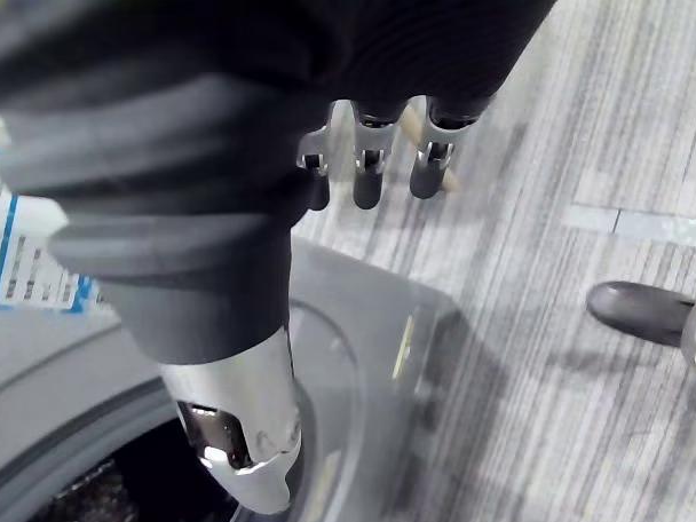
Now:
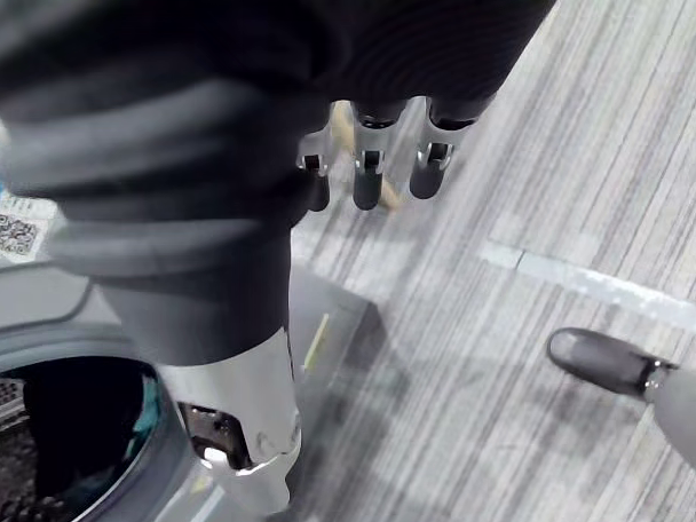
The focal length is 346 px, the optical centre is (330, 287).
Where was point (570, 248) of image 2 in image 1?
[675, 200]
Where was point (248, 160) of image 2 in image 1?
on the gripper
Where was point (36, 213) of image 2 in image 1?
hidden
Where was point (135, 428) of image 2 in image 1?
hidden
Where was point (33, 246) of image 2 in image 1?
hidden
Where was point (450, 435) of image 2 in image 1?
[568, 427]
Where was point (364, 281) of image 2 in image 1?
[431, 271]
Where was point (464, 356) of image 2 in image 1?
[569, 338]
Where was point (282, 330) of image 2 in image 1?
on the gripper
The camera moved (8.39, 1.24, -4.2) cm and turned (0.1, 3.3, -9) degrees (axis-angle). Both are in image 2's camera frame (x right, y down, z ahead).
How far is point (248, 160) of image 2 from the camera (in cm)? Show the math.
Same point in image 1: it moves with the camera, so can't triangulate
Depth by eye ≈ 4.3 cm
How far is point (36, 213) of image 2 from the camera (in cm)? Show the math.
Same point in image 1: hidden, so can't triangulate
Depth by eye ≈ 21.3 cm
